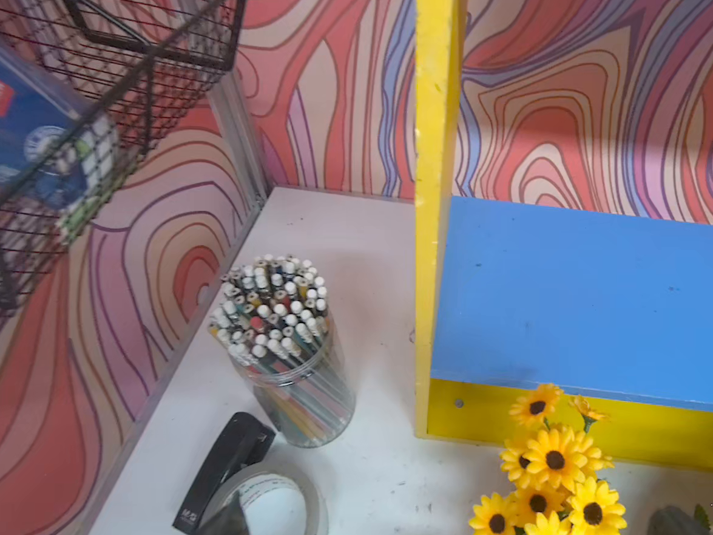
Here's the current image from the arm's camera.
the depth at pixel (538, 254)? A rough figure will do.
37 cm
Find the distance between pixel (279, 490) and pixel (530, 280). A rough figure will do.
31 cm
Is pixel (517, 467) nearer than 20 cm to the camera or not?
no
Find the depth of pixel (631, 400). A rough figure will do.
28 cm
Check which of pixel (116, 418) and pixel (279, 490) is farther from the camera.
pixel (116, 418)
distance camera pixel (568, 252)
A rough figure will do.
37 cm
